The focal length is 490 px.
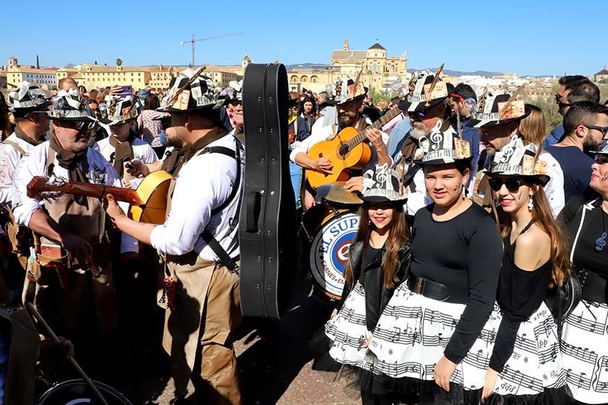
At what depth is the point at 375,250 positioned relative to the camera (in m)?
3.38

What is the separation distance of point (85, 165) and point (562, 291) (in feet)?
12.0

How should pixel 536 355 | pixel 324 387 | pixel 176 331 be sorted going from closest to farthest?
pixel 536 355 → pixel 176 331 → pixel 324 387

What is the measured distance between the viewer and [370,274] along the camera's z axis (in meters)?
3.34

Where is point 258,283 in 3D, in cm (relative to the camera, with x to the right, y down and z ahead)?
(-28, 50, 308)

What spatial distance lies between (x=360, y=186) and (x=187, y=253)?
6.29 feet

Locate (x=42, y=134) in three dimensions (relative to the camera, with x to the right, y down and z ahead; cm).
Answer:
(-278, -72, 522)

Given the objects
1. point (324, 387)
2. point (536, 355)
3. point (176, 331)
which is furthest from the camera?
point (324, 387)

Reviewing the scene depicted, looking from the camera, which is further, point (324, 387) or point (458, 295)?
point (324, 387)

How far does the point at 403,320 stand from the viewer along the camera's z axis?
2.98 m

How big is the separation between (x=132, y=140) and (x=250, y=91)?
13.1 feet

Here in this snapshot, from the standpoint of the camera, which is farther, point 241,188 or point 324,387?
point 324,387

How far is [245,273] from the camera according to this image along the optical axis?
3085 millimetres

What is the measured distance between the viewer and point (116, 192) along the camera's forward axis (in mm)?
3396

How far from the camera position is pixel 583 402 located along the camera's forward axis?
9.55 ft

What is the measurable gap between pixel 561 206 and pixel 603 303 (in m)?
0.93

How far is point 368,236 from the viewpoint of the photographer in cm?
347

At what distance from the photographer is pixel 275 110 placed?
2.88 metres

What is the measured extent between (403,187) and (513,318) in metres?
1.30

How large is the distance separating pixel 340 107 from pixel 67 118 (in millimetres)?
3252

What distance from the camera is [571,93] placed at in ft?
21.5

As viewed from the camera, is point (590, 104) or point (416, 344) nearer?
point (416, 344)

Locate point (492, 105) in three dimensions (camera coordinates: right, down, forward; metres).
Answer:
(1.75, -0.90, 4.63)
